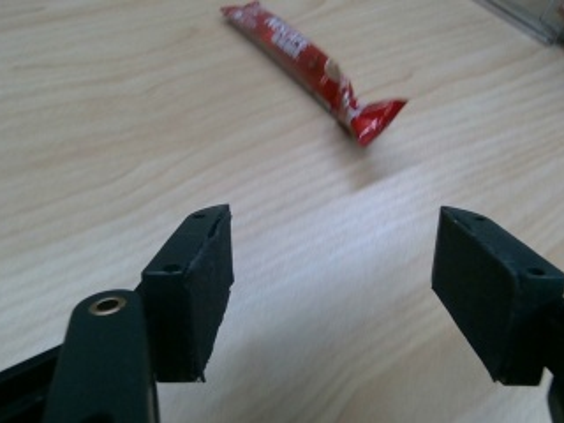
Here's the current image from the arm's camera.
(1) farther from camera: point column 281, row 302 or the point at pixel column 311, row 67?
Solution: point at pixel column 311, row 67
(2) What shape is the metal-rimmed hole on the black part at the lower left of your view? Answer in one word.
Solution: Round
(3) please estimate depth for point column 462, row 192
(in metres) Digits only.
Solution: 0.164
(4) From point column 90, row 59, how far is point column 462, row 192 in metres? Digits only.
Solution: 0.202
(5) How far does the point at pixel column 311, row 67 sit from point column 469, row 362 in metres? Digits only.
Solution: 0.146
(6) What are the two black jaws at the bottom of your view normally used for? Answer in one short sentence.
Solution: They are used for gripping and holding objects.
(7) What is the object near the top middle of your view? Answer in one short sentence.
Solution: It is a long, thin snack in a shiny red wrapper.
